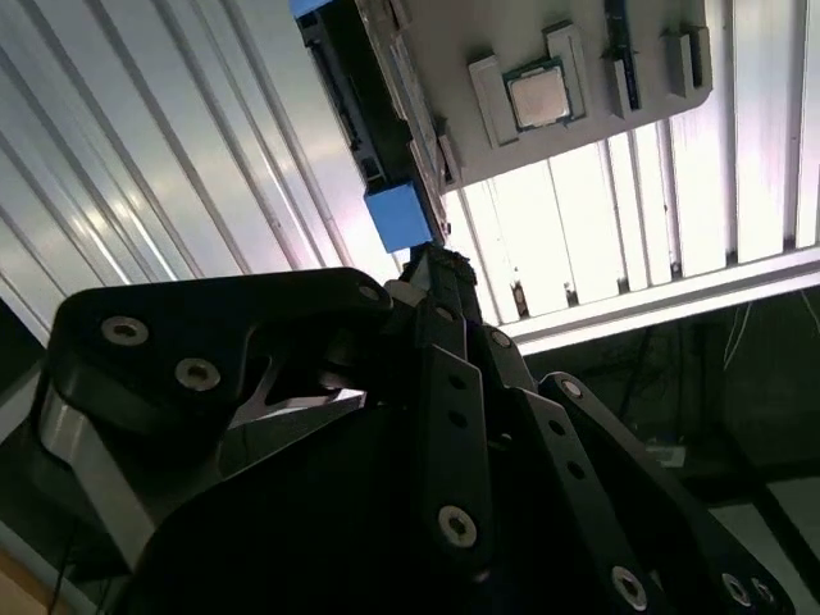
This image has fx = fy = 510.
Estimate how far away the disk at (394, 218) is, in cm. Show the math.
True size ≈ 2.1 cm
Edges: (376, 225), (424, 207)
Size in pixels = sqrt((424 - 376)^2 + (225 - 207)^2) = 51 px
Depth = focal length * true size / size in pixels = 510 * 2.1 / 51 = 21.0 cm
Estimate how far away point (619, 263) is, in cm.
39.0
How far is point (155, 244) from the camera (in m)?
0.40
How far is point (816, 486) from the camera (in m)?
1.61
